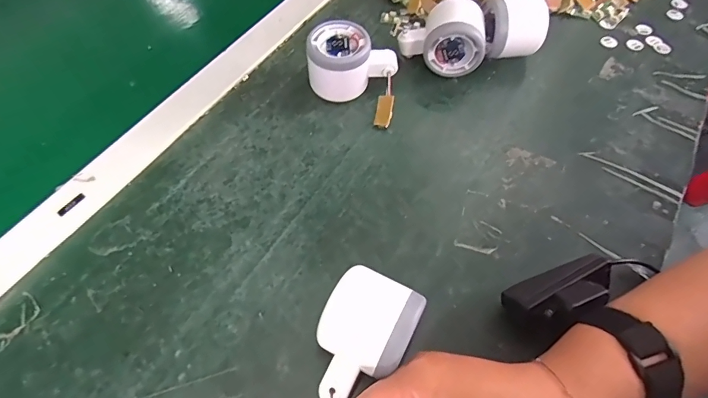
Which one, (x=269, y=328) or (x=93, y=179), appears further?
(x=93, y=179)

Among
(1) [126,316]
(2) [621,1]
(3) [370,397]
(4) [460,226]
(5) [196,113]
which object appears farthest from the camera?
(2) [621,1]

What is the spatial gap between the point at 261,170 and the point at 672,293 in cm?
31.0

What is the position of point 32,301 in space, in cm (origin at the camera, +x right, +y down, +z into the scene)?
(-23.3, 7.4, 30.0)

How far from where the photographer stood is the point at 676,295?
0.825 feet

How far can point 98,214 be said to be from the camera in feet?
1.109

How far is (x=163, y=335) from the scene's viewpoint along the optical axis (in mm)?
292

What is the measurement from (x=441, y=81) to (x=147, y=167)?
11.62 inches

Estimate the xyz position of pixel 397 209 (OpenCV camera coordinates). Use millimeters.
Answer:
(36, 9, 348)

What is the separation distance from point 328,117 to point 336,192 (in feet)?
0.275

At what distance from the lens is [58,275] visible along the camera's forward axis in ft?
1.019

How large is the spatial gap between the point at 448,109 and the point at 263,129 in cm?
18.2

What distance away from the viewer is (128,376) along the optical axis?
27.8 centimetres

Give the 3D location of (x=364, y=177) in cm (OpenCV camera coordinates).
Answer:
(0.9, -1.9, 36.4)

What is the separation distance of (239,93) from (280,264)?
187 mm

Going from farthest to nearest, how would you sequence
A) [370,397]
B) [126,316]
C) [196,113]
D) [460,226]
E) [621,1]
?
[621,1] > [196,113] > [460,226] > [126,316] > [370,397]

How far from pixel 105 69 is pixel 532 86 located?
1.878ft

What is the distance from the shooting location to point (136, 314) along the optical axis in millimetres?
299

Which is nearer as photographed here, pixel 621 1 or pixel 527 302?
pixel 527 302

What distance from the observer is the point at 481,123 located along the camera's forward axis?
1.318 ft

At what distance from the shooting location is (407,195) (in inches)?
14.05

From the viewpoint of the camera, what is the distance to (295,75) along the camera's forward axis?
1.394 feet
